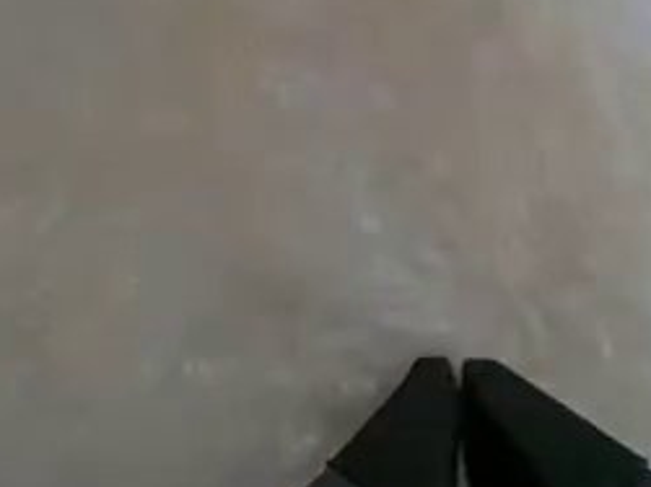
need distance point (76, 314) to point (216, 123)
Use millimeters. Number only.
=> 29
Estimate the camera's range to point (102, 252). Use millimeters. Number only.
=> 101
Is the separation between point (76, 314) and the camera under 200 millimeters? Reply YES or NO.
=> YES.
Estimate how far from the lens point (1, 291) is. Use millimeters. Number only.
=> 98
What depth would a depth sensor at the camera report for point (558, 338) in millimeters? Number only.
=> 106
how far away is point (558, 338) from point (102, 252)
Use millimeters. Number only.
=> 58
